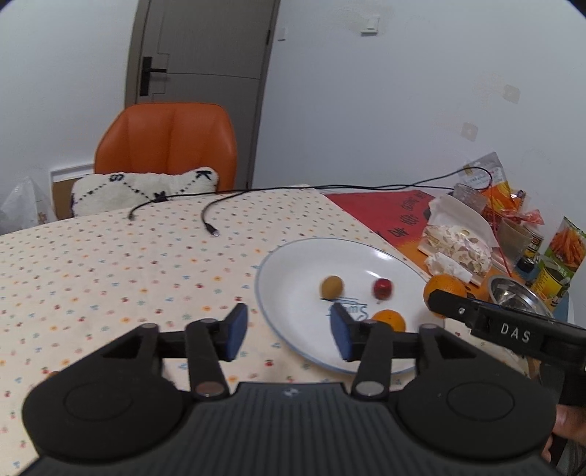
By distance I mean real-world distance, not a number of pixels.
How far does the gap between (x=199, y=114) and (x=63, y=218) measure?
111.7cm

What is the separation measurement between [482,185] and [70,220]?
3.080 feet

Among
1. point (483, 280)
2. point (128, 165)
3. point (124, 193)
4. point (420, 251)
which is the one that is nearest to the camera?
point (483, 280)

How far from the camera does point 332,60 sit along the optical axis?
1072mm

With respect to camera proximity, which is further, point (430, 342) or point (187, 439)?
point (430, 342)

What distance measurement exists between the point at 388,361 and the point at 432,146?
3.061ft

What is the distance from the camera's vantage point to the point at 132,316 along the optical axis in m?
0.24

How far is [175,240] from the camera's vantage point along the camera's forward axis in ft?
1.21

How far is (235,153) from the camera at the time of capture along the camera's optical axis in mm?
765

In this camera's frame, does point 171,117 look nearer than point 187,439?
No

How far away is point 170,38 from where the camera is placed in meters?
1.09

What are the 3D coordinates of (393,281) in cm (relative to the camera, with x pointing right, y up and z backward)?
(13.1, -4.7, -32.8)

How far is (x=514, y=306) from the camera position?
31.8 centimetres

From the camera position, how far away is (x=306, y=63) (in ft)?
3.99

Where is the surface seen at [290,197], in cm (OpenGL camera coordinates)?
(-0.2, 9.6, -55.1)

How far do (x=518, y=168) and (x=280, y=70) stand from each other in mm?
1389

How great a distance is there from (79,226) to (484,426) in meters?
0.50

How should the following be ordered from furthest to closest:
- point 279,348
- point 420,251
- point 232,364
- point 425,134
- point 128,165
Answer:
point 425,134 → point 128,165 → point 420,251 → point 279,348 → point 232,364

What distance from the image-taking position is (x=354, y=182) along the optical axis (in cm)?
113.7

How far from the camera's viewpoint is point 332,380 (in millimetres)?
220

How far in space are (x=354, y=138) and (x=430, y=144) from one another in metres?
0.37

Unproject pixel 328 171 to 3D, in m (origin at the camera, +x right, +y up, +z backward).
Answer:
(0.178, 0.347, -1.257)

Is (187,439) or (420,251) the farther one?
(420,251)
